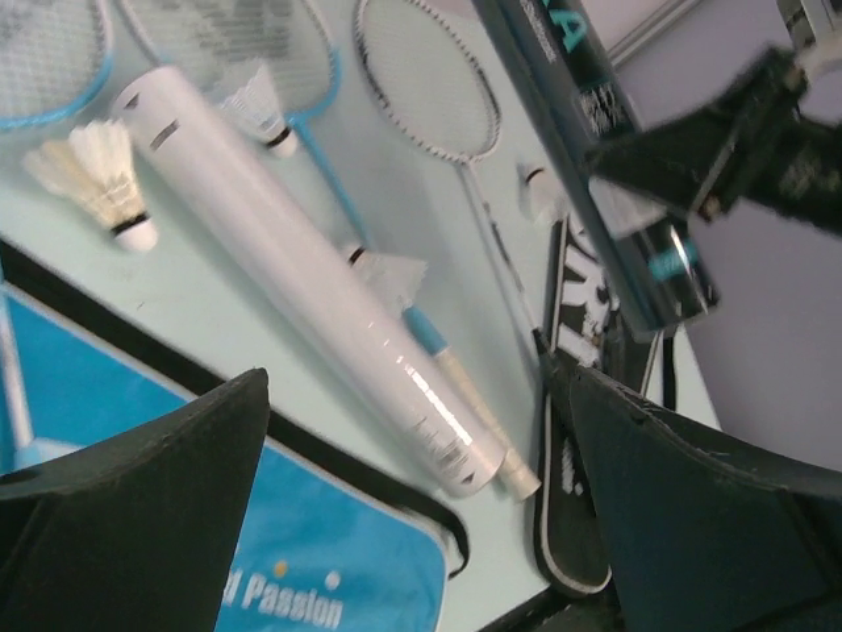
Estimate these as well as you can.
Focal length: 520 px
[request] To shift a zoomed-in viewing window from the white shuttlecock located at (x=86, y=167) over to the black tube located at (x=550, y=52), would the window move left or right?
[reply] Right
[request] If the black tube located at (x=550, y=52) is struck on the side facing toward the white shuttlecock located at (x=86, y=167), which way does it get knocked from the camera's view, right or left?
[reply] Right
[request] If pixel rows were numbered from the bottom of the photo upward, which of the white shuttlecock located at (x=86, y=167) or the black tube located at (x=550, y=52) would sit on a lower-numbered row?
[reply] The white shuttlecock
